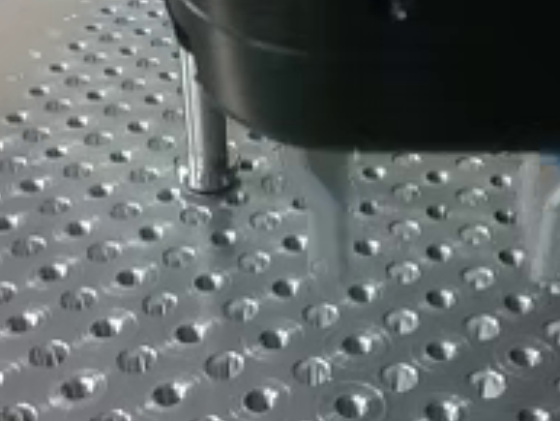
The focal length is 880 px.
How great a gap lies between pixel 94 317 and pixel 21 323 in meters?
0.018

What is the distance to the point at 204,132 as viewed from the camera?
0.258 meters

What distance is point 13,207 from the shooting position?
260mm

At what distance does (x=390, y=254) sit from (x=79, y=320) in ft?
0.268

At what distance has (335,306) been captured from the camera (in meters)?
0.221

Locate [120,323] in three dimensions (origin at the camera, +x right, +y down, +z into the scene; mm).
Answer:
(-38, 27, 218)

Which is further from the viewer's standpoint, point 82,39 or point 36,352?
point 82,39

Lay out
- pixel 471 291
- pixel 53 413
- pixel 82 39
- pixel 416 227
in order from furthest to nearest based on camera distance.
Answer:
pixel 82 39
pixel 416 227
pixel 471 291
pixel 53 413

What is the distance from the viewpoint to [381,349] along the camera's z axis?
0.680 ft

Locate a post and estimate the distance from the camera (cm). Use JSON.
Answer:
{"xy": [201, 137], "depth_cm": 25.9}

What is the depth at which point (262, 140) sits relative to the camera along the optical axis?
291 millimetres

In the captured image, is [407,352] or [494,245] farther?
[494,245]

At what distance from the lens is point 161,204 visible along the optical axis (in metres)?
0.262

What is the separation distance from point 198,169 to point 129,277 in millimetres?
44

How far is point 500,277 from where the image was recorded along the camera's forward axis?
9.03 inches

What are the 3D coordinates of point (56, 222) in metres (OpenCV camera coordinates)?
(-0.062, 0.003, 0.254)

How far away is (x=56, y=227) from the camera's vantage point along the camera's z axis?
0.252 meters

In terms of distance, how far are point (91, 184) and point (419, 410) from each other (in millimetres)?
129
